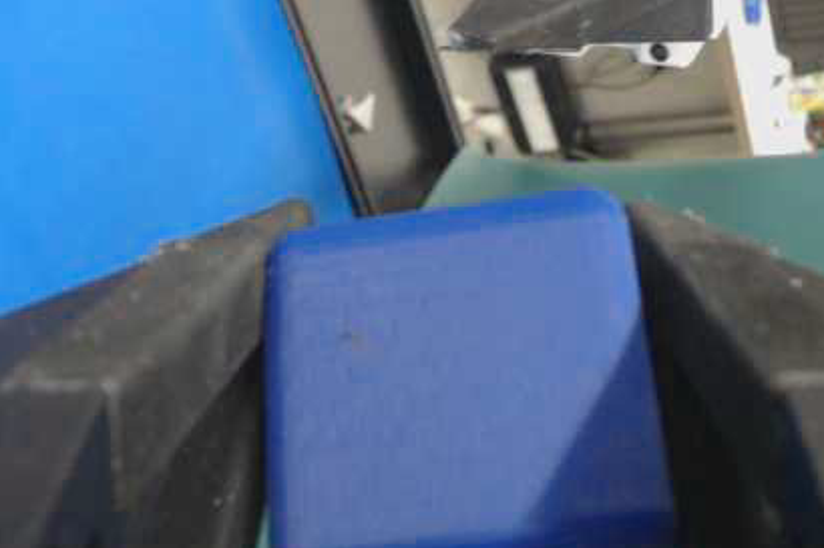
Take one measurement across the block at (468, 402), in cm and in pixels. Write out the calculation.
True size ≈ 3.4 cm
Edges: (266, 414), (654, 392)
Apparent size = sqrt((654 - 266)^2 + (414 - 392)^2) = 389 px
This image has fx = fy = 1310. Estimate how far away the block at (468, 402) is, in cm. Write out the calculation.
Depth = focal length * true size / apparent size = 1310 * 3.4 / 389 = 11.4 cm
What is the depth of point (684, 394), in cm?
13.1
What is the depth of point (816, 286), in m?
0.116
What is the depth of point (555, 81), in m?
2.621
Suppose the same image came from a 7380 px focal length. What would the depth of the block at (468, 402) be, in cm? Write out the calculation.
Depth = focal length * true size / apparent size = 7380 * 3.4 / 389 = 64.5 cm
